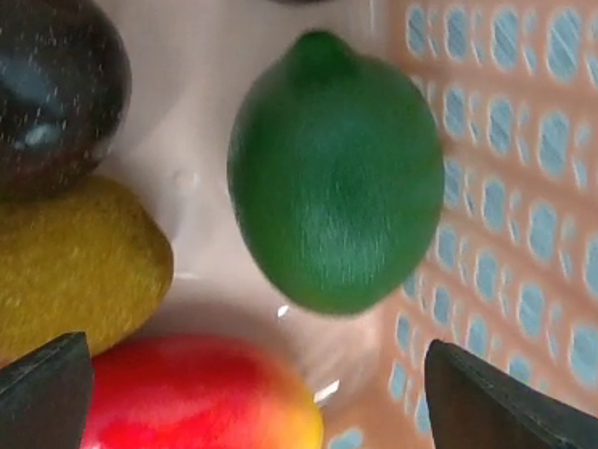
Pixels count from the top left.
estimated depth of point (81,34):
0.160 meters
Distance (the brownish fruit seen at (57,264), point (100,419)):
0.054 meters
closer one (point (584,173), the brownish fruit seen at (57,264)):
point (584,173)
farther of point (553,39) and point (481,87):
point (481,87)
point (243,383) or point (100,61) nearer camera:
point (100,61)
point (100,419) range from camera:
0.199 meters
